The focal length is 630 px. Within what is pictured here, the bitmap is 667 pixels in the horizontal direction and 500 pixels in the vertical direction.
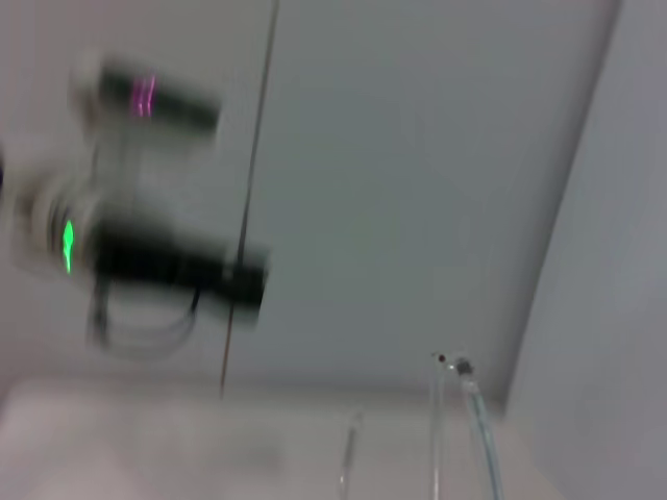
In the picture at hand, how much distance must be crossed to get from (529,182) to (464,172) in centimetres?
7.8

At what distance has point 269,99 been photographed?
600 millimetres

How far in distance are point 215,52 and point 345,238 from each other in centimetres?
22.3

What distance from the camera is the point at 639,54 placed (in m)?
0.602

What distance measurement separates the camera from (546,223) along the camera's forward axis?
2.334 feet

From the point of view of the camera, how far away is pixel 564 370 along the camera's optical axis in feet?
2.154

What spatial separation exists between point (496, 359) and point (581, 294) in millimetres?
154

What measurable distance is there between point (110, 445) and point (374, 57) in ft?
1.424

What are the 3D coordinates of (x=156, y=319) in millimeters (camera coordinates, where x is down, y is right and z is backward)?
(70, -190, -657)

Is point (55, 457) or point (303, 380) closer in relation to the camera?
point (55, 457)

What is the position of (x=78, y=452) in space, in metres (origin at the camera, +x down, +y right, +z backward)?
(0.176, -0.229, -0.557)

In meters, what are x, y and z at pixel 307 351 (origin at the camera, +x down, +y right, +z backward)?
(0.112, -0.037, -0.707)

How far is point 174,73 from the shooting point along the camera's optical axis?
1.891 feet

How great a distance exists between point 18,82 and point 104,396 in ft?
1.003

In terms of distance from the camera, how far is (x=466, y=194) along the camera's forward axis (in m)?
0.678

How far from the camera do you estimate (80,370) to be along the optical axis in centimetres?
65.5

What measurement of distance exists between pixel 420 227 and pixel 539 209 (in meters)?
0.138

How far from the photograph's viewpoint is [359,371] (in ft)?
2.390

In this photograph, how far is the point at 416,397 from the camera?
0.739 metres
